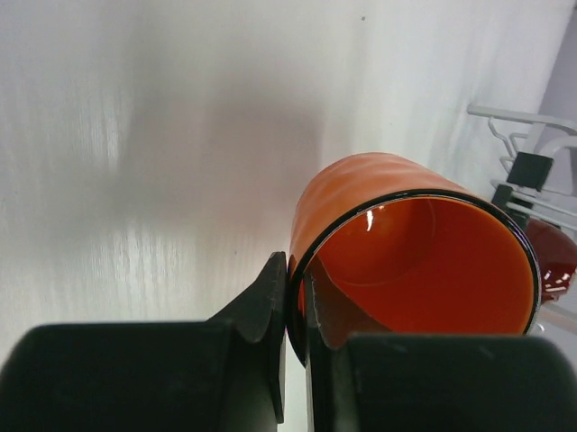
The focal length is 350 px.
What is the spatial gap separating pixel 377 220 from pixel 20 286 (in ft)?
0.501

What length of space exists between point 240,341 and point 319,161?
0.185m

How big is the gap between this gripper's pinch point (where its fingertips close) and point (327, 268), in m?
0.034

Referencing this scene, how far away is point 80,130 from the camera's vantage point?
0.399 ft

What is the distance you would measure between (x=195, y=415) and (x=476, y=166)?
18.21 inches

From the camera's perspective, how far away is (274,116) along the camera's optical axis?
18.0 cm

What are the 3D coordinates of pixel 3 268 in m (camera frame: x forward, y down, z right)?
(0.118, 0.018, -0.098)

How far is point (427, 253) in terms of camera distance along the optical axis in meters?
0.175

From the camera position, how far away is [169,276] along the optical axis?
0.167 m

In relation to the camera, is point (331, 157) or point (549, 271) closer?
point (331, 157)

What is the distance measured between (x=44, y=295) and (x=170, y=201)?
0.059 metres

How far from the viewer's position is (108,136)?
0.128 meters

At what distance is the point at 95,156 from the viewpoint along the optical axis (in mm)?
127

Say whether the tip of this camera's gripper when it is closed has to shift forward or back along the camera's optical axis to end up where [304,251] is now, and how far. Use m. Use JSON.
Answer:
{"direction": "back", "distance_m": 0.038}

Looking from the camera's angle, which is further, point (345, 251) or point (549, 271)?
point (549, 271)

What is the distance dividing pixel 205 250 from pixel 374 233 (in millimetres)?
86

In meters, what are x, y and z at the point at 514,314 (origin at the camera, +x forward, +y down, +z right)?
(0.128, 0.036, 0.081)

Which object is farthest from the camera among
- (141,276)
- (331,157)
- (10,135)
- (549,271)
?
(549,271)

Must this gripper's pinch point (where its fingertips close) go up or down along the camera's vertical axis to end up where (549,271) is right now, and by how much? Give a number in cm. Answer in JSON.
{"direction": "down", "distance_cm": 5.0}

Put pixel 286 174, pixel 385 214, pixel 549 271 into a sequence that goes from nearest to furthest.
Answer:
pixel 385 214, pixel 286 174, pixel 549 271

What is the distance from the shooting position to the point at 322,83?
7.73 inches

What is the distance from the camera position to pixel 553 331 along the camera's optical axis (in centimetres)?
62.5

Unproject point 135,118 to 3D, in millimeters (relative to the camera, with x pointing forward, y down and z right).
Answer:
(133, -37, -60)

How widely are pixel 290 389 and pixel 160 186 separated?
20.6 centimetres

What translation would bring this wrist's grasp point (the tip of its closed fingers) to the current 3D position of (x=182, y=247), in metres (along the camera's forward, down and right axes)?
(0.017, -0.004, -0.053)

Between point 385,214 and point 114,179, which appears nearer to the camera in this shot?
point 114,179

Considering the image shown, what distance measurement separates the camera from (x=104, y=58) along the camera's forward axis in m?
0.119
